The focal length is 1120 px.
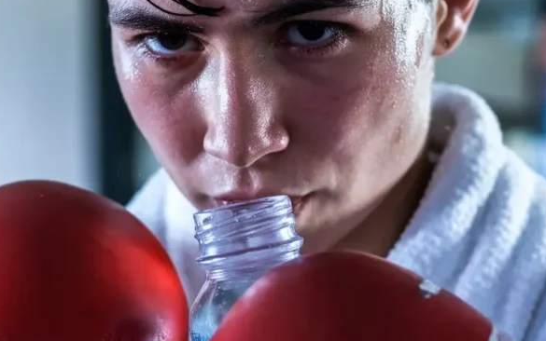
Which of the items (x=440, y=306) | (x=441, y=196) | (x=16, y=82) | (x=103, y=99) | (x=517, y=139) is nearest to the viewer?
(x=440, y=306)

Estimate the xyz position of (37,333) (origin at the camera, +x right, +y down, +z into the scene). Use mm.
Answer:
(-140, 97, 669)

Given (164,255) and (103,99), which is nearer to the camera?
(164,255)

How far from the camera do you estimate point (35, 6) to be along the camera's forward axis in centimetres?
660

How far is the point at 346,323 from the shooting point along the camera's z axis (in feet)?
1.92

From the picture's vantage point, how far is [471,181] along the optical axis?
0.99 meters

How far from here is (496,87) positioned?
1033cm

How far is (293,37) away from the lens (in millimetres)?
788

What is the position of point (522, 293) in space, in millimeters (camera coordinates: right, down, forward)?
(206, 101, 933)

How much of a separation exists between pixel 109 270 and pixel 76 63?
6102 mm

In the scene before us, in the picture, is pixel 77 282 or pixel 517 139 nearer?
pixel 77 282

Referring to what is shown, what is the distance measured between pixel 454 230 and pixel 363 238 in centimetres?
8

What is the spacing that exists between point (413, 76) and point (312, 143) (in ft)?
0.40

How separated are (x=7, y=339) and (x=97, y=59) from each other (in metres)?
4.16

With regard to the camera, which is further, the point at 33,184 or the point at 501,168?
the point at 501,168

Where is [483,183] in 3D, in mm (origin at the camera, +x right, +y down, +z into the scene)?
(187, 11, 998)

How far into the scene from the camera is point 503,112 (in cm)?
938

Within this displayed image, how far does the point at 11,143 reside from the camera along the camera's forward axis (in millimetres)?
6463

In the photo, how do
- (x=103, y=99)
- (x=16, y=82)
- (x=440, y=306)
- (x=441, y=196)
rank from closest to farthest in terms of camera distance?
1. (x=440, y=306)
2. (x=441, y=196)
3. (x=103, y=99)
4. (x=16, y=82)

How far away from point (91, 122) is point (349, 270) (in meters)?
6.06

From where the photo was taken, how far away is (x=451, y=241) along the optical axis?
0.96 metres

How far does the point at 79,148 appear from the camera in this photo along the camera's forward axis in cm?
666

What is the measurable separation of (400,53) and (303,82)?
101mm
